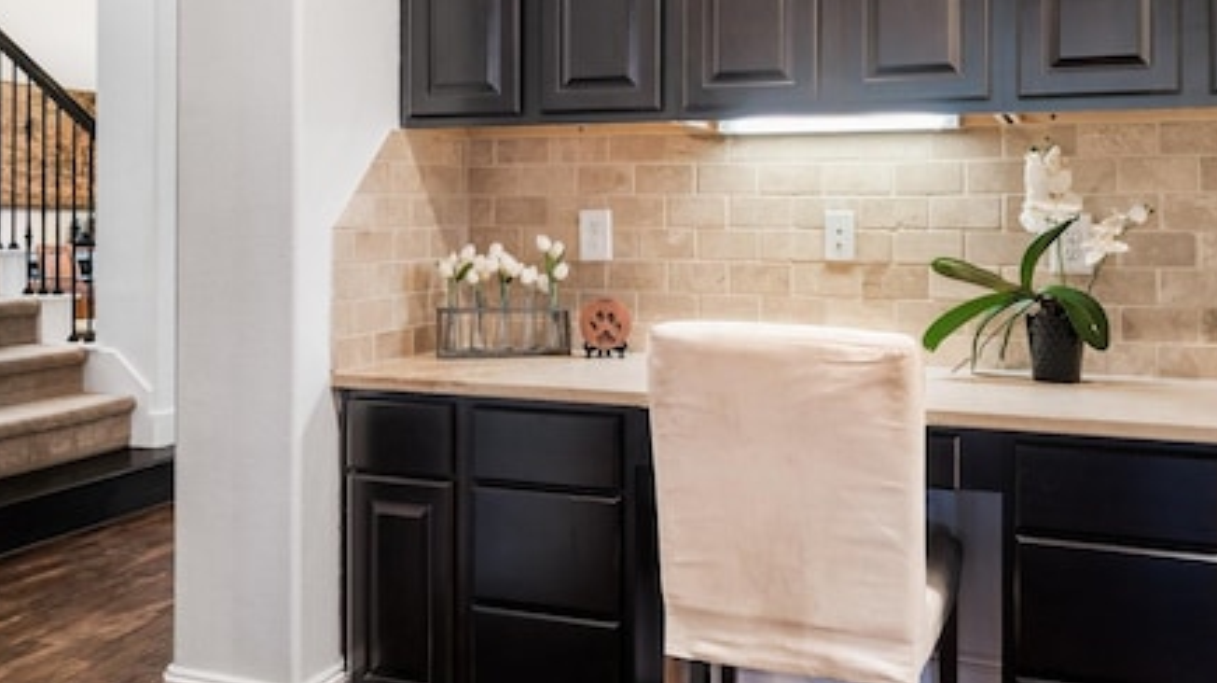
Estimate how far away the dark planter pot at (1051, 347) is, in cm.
256.4
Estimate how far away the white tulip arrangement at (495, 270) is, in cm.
301.0
